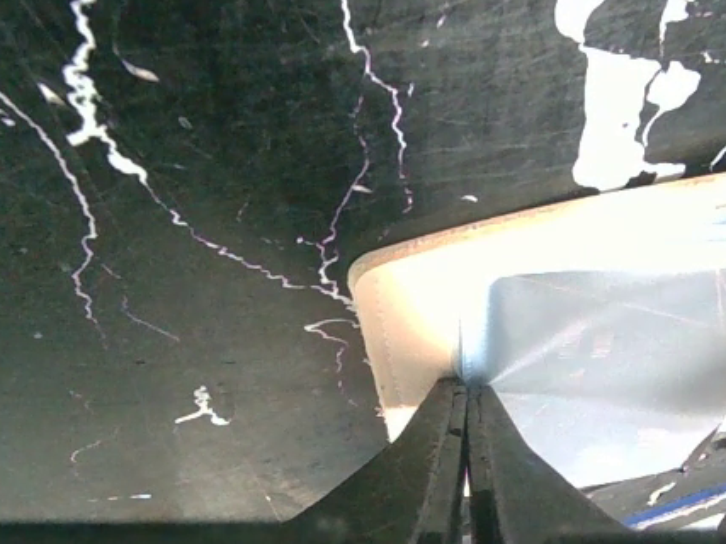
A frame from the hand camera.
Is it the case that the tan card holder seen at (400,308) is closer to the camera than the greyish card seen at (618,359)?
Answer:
yes
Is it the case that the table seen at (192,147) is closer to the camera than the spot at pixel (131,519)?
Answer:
yes
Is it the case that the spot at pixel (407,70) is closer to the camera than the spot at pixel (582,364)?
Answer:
yes
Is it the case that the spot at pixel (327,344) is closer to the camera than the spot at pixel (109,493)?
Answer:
yes
